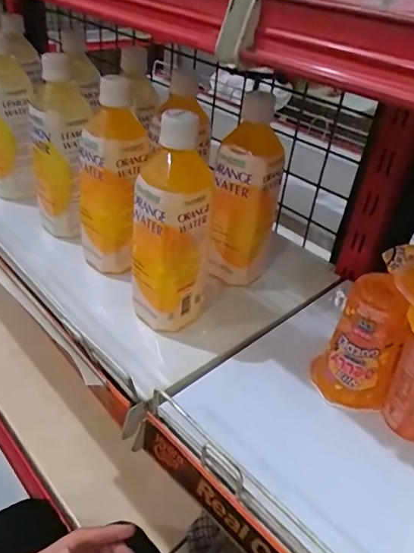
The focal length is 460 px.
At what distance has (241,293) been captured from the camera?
51.5 centimetres

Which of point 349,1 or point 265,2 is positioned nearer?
point 349,1

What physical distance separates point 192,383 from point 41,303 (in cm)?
17.3

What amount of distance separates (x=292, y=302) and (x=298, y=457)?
0.181 m

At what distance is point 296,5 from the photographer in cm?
23.3

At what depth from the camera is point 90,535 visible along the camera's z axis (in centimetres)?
38.3

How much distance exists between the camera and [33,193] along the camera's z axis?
626 mm

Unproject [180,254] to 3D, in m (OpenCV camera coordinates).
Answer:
(-0.023, -0.019, 0.401)

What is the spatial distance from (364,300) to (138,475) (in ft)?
1.608

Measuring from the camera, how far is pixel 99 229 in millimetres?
499

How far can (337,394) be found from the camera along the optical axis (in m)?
0.407

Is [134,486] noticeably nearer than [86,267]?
No

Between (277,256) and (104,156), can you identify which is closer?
(104,156)

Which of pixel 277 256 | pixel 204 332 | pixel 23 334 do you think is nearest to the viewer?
pixel 204 332

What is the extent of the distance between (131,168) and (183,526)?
0.489 metres

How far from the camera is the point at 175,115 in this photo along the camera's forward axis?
0.354m

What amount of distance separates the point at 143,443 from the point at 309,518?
0.141 meters

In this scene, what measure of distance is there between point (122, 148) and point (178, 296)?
0.489 feet

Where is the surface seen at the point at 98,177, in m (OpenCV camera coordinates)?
(-0.107, -0.098, 0.453)

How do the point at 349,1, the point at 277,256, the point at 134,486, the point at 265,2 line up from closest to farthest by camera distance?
1. the point at 349,1
2. the point at 265,2
3. the point at 277,256
4. the point at 134,486

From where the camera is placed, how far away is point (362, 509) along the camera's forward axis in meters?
0.347

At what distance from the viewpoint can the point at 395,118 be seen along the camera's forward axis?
449mm

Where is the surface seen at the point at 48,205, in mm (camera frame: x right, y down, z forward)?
(-192, -87, 558)
